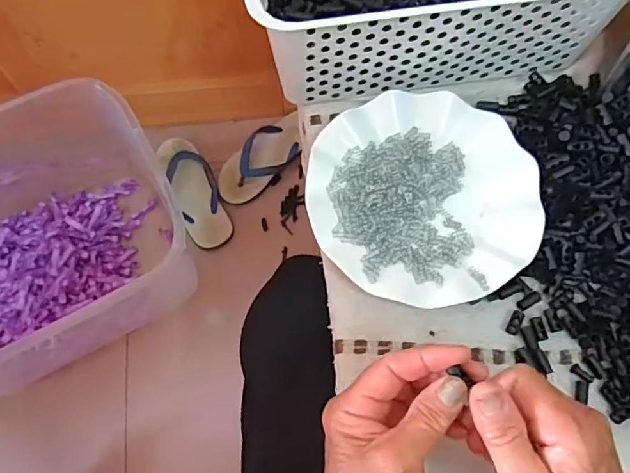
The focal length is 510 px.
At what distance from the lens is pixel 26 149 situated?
100.0 centimetres

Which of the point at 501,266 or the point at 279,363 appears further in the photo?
the point at 279,363

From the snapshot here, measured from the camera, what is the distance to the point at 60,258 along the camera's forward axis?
87.5 cm

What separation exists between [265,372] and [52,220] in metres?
0.63

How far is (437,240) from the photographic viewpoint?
0.41 m

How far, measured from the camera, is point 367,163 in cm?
42.9

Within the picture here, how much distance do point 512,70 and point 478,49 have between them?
0.175 feet

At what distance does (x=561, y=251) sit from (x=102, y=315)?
0.73 m

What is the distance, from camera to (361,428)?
292 mm

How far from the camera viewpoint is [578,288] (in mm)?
399

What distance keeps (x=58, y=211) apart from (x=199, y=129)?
0.30 meters

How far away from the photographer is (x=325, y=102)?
45.4 cm

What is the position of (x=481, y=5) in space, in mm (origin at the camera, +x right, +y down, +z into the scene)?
(120, -166, 370)

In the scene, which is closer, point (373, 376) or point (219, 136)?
point (373, 376)

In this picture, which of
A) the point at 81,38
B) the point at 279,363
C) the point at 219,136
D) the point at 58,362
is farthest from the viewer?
the point at 219,136

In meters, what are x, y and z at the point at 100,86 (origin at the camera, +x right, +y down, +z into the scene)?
(-0.310, -0.216, 0.738)

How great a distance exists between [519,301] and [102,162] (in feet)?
2.77

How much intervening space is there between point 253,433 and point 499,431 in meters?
0.26

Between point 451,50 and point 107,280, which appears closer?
point 451,50

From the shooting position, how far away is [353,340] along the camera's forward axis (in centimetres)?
39.0

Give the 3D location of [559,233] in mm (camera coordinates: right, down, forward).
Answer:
(192, -1, 399)

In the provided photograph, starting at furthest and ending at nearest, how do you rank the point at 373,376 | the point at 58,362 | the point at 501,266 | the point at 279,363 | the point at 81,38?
the point at 58,362, the point at 81,38, the point at 279,363, the point at 501,266, the point at 373,376

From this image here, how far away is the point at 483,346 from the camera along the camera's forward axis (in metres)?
0.39
